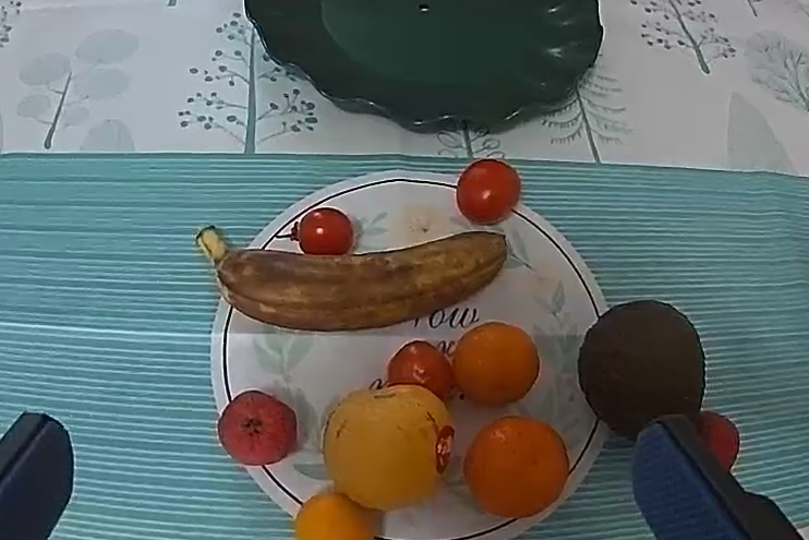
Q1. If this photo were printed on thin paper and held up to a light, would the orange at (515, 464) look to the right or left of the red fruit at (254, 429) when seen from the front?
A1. right

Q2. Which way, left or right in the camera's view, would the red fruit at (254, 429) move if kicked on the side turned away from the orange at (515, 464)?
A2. right

